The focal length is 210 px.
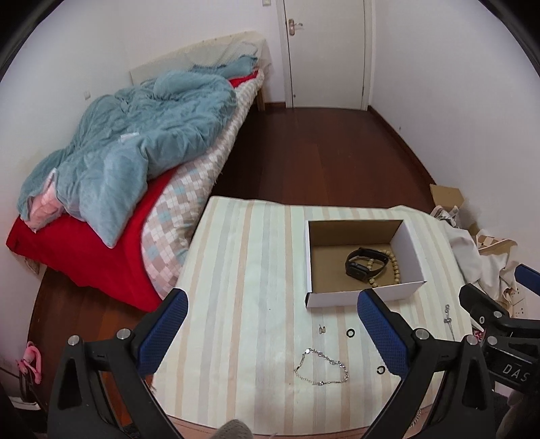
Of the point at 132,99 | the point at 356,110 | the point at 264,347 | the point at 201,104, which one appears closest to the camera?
the point at 264,347

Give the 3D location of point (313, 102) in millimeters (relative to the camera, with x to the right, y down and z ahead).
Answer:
(473, -1424, 1975)

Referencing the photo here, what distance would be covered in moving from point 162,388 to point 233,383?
5.02 inches

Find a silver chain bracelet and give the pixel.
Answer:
(321, 368)

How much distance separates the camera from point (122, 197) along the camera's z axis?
0.354 metres

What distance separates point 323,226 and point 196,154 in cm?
45.2

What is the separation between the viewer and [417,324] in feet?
0.843

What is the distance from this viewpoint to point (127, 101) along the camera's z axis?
1248 mm

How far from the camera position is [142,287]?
16.47 inches

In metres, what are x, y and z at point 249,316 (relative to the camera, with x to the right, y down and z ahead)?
(-0.035, 0.139, 0.307)

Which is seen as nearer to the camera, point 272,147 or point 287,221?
point 287,221

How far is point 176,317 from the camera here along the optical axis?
8.9 centimetres

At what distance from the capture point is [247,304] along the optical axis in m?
0.320

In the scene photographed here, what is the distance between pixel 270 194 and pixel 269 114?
127.8 centimetres

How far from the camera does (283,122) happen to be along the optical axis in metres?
1.762

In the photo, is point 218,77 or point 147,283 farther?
point 218,77

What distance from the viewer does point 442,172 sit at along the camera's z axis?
908 mm

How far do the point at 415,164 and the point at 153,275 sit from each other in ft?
5.440
